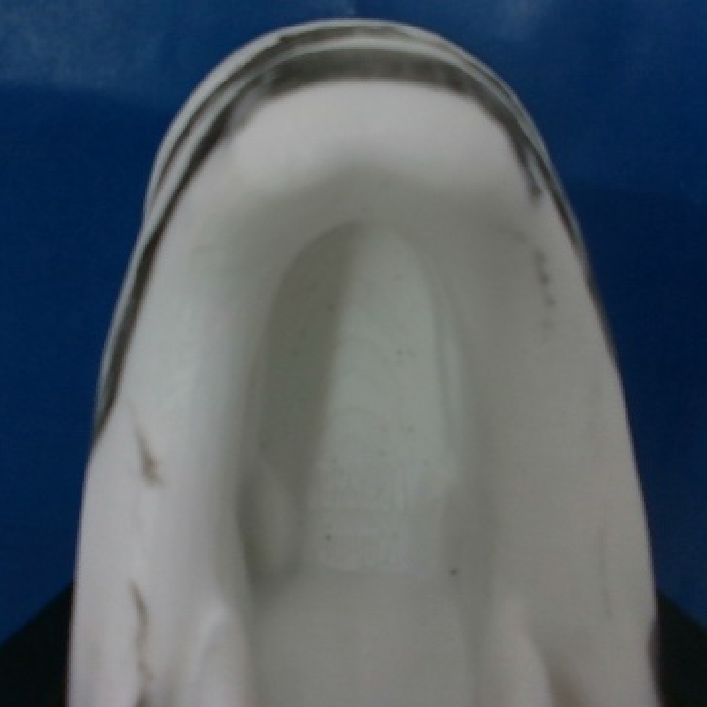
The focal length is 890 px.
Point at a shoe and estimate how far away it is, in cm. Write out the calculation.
Location: (362, 546)
Endpoints: (105, 363), (613, 363)
Size in the image = 613 - 105 = 508 px
Physical size ≈ 7.0 cm
Depth = focal length × physical size / size in the image = 890 × 7.0 / 508 = 12.3 cm
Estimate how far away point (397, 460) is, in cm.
12.6
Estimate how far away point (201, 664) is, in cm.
10.5
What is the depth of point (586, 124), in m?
0.110
